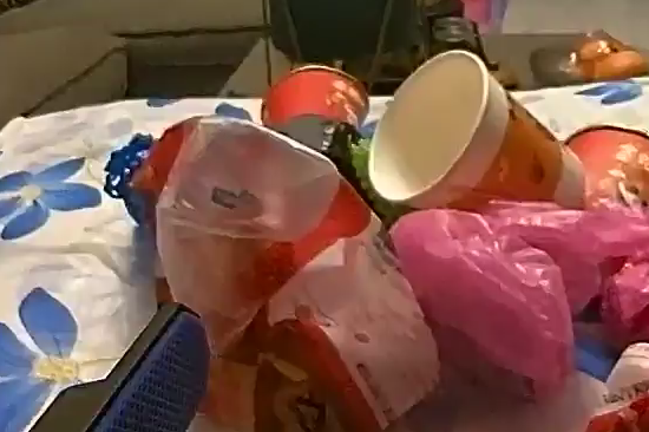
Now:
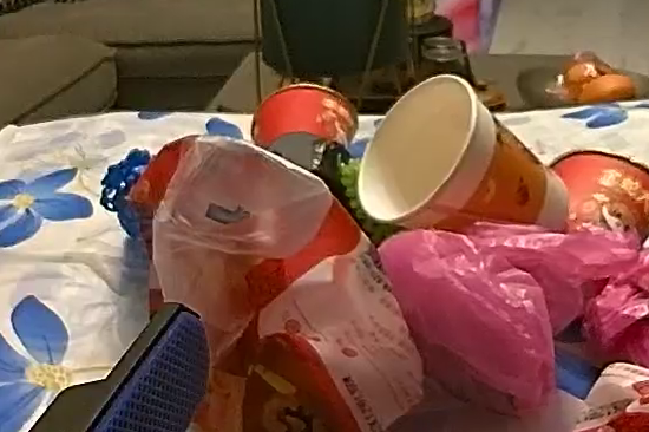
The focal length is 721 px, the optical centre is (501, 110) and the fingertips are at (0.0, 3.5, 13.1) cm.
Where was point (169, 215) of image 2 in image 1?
[172, 200]
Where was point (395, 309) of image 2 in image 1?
[408, 293]
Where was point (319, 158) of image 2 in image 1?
[329, 140]
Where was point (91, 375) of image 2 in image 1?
[97, 369]
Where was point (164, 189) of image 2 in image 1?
[167, 173]
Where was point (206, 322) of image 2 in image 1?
[209, 315]
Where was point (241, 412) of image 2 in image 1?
[252, 401]
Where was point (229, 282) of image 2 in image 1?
[236, 268]
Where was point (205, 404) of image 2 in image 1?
[212, 396]
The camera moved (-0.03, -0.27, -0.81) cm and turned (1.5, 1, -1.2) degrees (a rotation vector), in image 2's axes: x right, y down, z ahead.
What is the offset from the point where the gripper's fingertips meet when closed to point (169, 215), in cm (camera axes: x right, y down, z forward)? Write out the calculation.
Match in image 1: (172, 200)
Lens distortion: too large to triangulate
Depth ≈ 21.1 cm
Right of the camera ≈ -10.6 cm
Down from the camera ≈ 3.3 cm
From the fingertips = (right, down, depth) − fingertips = (-10.6, 3.3, 21.1) − (0.0, 3.5, 13.1) = (-10.6, -0.2, 8.0) cm
Would the fingertips close on that exact spot? no
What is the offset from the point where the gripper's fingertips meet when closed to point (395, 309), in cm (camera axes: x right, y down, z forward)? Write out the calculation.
Match in image 1: (408, 293)
Lens distortion: small
With the camera's turn undone = (408, 293) rotated by (-1.5, -1, 1.2) degrees = (390, 312)
Disparity in x = 390 − 395 = -5 px, too small to triangulate
Depth ≈ 25.0 cm
Right of the camera ≈ -3.8 cm
Down from the camera ≈ 7.1 cm
From the fingertips = (right, down, depth) − fingertips = (-3.8, 7.1, 25.0) − (0.0, 3.5, 13.1) = (-3.8, 3.6, 11.9) cm
Would the fingertips close on that exact spot? no
